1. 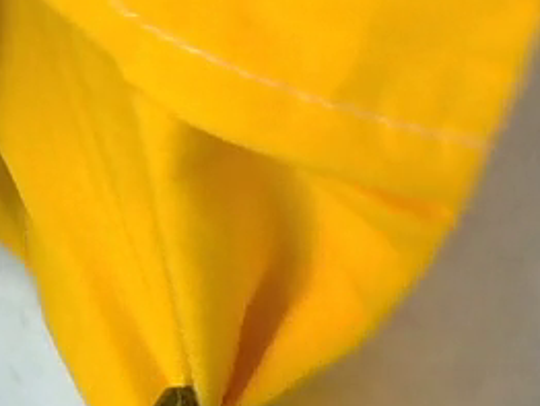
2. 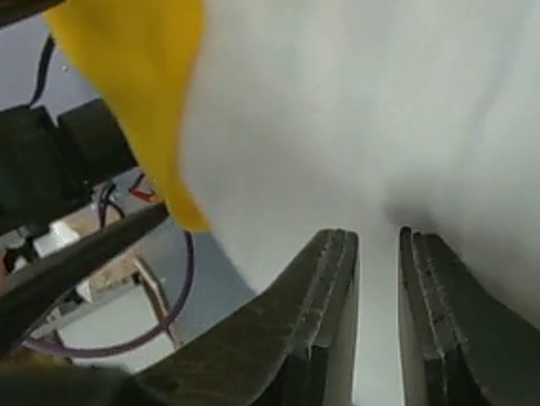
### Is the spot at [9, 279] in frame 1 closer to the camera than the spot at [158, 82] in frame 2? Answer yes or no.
No.

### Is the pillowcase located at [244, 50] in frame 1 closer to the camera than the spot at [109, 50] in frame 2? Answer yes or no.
Yes.

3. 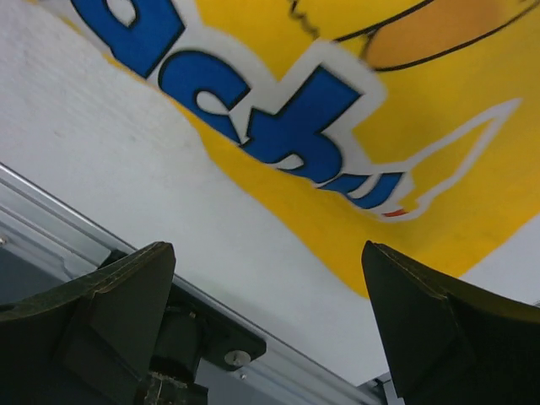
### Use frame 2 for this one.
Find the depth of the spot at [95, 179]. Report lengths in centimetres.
59.5 centimeters.

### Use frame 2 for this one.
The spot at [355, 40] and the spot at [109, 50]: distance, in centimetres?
11.7 centimeters.

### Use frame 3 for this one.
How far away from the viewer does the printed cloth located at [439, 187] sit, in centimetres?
24.1 centimeters.

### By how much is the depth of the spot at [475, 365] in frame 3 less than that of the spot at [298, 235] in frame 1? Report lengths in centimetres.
7.0 centimeters.

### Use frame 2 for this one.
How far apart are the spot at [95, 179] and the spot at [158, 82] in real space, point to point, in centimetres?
37.0 centimeters.

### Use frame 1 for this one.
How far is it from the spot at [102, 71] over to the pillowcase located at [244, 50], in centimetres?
6.6 centimeters.

